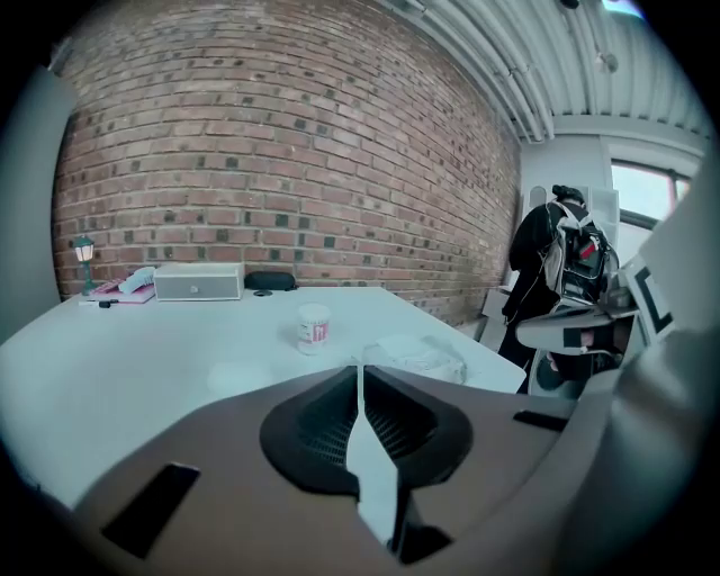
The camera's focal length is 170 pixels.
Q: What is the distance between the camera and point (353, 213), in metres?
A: About 0.630 metres.
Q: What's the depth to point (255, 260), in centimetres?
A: About 51.8 centimetres.
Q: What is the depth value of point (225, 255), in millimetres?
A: About 465 millimetres.
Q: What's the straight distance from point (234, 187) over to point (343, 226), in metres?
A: About 0.400 metres.
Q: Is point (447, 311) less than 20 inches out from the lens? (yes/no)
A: No.
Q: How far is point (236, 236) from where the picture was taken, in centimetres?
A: About 46.6 centimetres.
